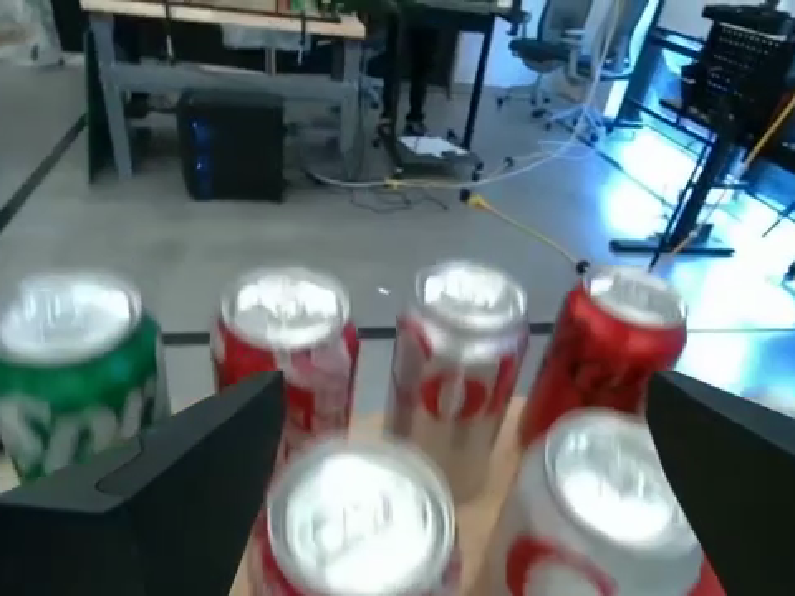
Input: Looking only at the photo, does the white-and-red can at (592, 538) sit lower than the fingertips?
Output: yes
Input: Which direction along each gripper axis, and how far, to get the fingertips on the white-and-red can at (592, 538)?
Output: 0.049 meters to the right, 0.069 meters down, 0.034 meters forward
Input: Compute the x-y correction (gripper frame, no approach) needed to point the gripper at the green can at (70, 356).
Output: 0.134 meters to the left, 0.031 meters down
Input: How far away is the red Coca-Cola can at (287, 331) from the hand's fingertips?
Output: 0.129 meters
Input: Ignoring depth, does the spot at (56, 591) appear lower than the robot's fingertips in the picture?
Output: yes
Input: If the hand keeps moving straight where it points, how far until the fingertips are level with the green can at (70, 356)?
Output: 0.084 meters
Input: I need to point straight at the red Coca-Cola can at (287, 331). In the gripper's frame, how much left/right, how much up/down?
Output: 0.058 meters to the left, 0.032 meters down
